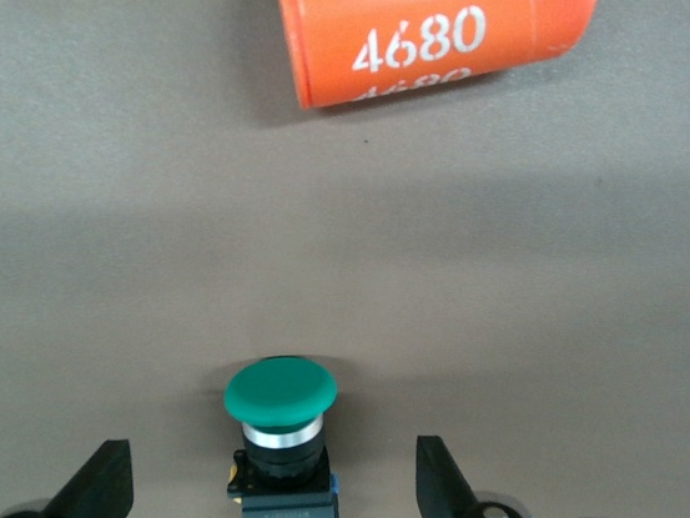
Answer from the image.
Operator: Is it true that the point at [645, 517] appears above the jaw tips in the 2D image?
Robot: No.
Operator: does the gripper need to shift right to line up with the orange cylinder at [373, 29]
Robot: Yes.
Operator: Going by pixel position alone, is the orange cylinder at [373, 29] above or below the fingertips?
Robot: Above.
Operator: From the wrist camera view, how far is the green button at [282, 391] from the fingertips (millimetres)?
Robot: 20 mm.
